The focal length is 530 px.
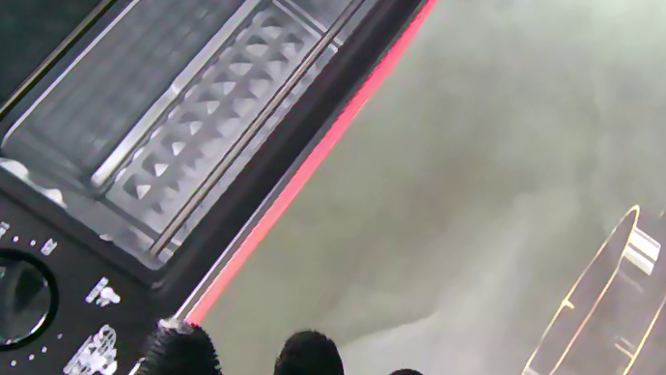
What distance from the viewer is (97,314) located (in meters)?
0.23

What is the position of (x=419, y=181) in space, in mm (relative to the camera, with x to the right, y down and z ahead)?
(119, -8, 709)

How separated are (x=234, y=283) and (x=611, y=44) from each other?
27.52 inches

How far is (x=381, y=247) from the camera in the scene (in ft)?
2.19

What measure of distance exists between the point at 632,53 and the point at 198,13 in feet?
2.37

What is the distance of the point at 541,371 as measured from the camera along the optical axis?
647 mm

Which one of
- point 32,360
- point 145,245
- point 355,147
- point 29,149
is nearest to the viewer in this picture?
point 32,360

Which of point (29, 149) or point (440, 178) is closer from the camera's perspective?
point (29, 149)

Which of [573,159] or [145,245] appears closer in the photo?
[145,245]

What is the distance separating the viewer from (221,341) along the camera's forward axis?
604mm

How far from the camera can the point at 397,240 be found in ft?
2.21

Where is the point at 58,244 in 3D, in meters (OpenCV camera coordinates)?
(-0.112, 0.024, 0.236)

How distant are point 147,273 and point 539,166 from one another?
2.070ft

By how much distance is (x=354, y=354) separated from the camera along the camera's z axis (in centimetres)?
61.7

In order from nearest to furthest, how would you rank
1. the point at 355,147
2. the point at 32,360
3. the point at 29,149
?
the point at 32,360, the point at 29,149, the point at 355,147

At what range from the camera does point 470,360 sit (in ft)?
2.10

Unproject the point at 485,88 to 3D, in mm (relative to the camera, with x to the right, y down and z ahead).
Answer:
(227, -146, 774)

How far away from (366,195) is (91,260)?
18.76 inches

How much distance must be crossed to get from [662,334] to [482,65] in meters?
0.47

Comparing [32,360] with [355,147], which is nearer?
[32,360]

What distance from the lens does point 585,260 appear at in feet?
2.30

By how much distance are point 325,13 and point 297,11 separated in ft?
0.08

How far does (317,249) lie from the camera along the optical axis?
65.4cm
